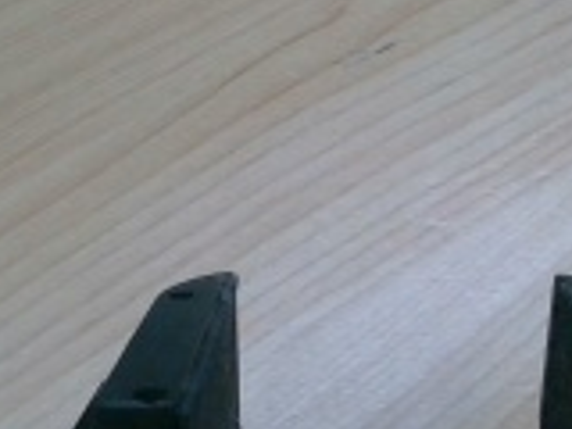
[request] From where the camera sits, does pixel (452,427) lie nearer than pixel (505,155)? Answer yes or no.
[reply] Yes
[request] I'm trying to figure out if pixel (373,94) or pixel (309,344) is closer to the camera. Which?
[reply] Pixel (309,344)
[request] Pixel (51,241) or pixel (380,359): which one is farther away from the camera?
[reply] Pixel (51,241)
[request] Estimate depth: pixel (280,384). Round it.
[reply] 15 centimeters
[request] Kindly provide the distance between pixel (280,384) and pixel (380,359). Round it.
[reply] 2 centimeters
